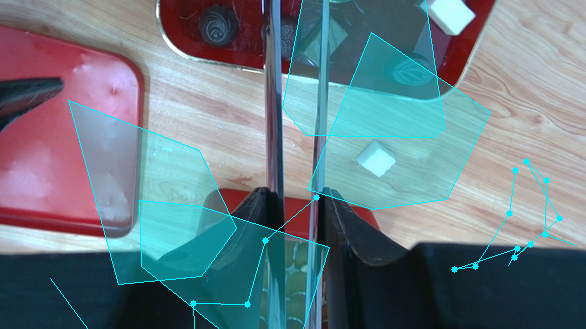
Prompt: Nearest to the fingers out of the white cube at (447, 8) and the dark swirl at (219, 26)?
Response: The dark swirl

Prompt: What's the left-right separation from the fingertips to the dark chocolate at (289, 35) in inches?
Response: 0.1 inches to the left

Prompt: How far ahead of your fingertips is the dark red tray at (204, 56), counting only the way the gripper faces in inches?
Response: About 4.9 inches

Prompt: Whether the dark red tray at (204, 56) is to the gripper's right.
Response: No

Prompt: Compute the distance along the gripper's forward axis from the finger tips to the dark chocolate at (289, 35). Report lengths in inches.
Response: About 5.3 inches

